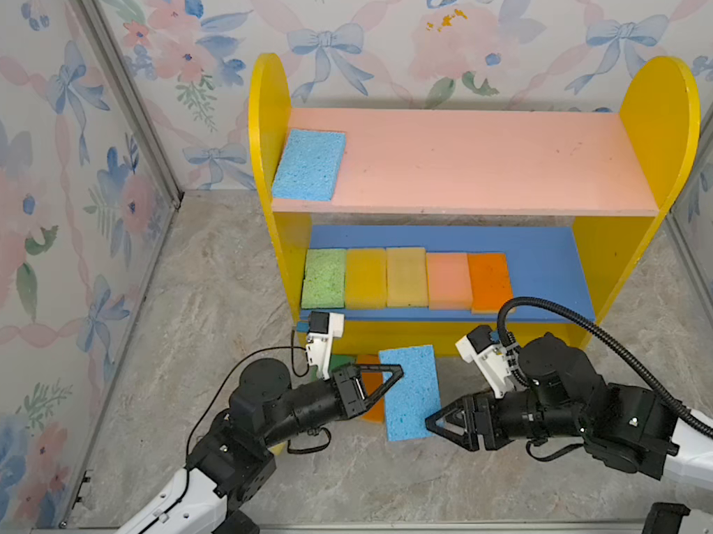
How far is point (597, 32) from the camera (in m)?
0.962
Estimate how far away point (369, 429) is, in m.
0.884
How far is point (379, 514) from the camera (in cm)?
80.1
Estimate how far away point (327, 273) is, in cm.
89.0
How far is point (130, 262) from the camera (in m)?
1.086
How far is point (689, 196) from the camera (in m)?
1.219
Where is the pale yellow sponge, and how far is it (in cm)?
(406, 267), 89.2 cm
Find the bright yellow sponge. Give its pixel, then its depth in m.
(366, 285), 0.873 m
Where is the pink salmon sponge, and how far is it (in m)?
(449, 288), 0.859 m
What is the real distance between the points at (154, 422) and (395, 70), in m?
0.783
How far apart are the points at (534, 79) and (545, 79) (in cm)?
2.2
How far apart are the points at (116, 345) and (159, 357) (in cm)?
12.8
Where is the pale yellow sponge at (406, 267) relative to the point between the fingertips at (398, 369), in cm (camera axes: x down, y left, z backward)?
-13.6, -1.5, -16.9
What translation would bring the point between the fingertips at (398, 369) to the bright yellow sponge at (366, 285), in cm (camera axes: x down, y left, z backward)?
-10.7, 5.2, -14.9
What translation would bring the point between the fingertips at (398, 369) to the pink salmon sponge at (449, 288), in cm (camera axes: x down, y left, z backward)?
-10.2, -8.5, -13.5
